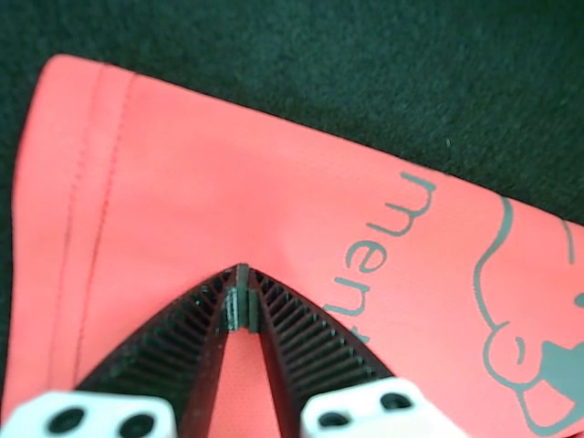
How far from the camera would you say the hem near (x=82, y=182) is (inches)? The hem near (x=82, y=182) sits about 4.7 in away.
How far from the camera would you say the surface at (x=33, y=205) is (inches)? The surface at (x=33, y=205) sits about 4.6 in away.
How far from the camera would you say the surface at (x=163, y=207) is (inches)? The surface at (x=163, y=207) sits about 5.0 in away.
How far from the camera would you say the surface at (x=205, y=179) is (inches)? The surface at (x=205, y=179) sits about 5.1 in away.
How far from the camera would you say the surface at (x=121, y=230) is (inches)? The surface at (x=121, y=230) sits about 4.8 in away.
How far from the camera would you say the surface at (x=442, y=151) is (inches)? The surface at (x=442, y=151) sits about 6.6 in away.
